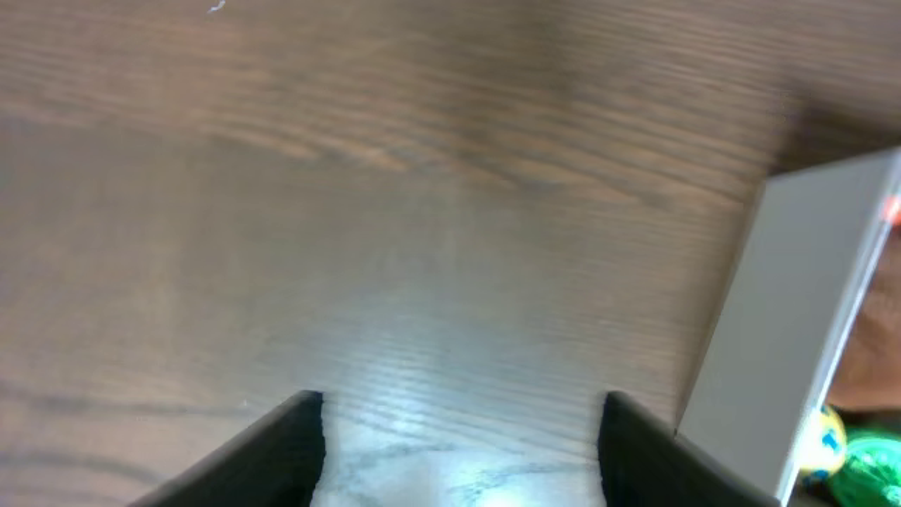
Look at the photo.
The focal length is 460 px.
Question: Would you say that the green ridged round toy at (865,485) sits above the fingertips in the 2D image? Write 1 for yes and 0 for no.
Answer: 0

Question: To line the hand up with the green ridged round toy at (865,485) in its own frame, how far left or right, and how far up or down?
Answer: right by 23.9 cm, down by 16.3 cm

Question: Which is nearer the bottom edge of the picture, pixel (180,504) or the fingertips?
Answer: pixel (180,504)

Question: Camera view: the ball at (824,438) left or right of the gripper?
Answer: right

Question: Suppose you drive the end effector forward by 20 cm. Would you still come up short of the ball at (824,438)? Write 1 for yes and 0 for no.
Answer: 0

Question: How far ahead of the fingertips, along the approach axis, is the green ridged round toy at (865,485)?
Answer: 10.7 cm

